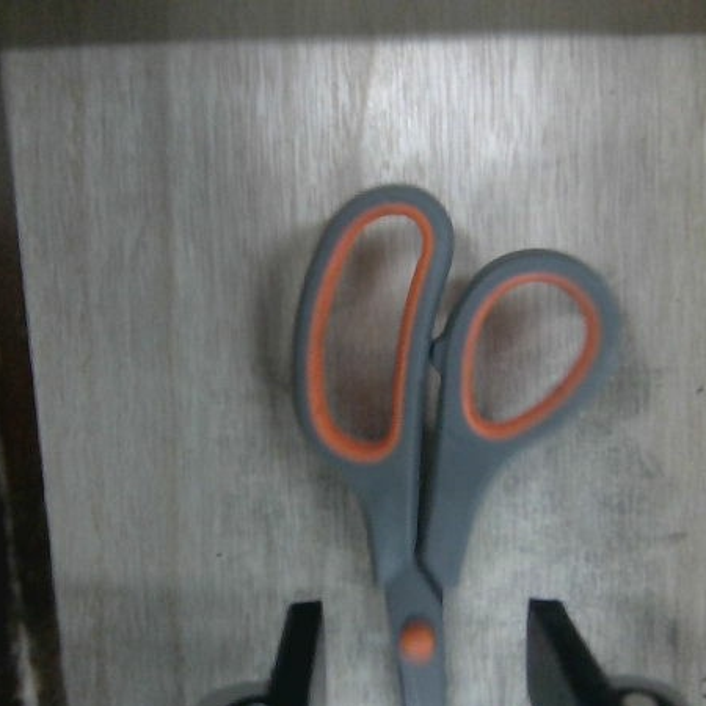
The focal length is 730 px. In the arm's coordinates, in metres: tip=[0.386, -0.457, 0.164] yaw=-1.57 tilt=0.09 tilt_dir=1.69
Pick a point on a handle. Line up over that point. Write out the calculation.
Handle: at (378, 469)
Going straight down, the gripper lands at: (427, 579)
Offset right in the picture ≈ -0.012 m
Offset up in the picture ≈ 0.031 m
Picture right, in the arm's axes = (cos(yaw), sin(yaw)) = (cos(-1.57), sin(-1.57)) = (0.001, -1.000)
Picture up, in the arm's axes = (-sin(yaw), cos(yaw)) = (1.000, 0.001)
Move = offset right * picture right + offset up * picture up = -0.012 * (0.001, -1.000) + 0.031 * (1.000, 0.001) = (0.031, 0.012) m
Goal = tip + move = (0.386, -0.457) + (0.031, 0.012) = (0.417, -0.445) m
Length of the move = sqrt(0.031^2 + 0.012^2) = 0.033 m
Lined up before the move (within 0.02 m)? 0.033 >= 0.02, so no
